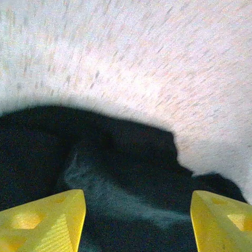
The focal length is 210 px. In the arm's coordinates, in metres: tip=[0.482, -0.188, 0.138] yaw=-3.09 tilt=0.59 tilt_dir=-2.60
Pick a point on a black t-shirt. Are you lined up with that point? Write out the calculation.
Black t-shirt: pixel (98, 152)
Spot straight below the gripper: (79, 143)
Gap right in the picture ≈ 0.014 m
Gap up in the picture ≈ -0.008 m
Picture right, in the arm's axes = (cos(yaw), sin(yaw)) = (cos(-3.09), sin(-3.09)) = (-0.999, -0.052)
Picture up, in the arm's axes = (-sin(yaw), cos(yaw)) = (0.052, -0.999)
Move = gap right · picture right + gap up · picture up = 0.014 · (-0.999, -0.052) + (-0.008) · (0.052, -0.999) = (-0.014, 0.007) m
Goal = tip + move = (0.482, -0.188) + (-0.014, 0.007) = (0.468, -0.181) m
Length of the move = √((-0.014)² + 0.007²) = 0.016 m
Lined up (within 0.02 m)? 0.016 < 0.02, so yes
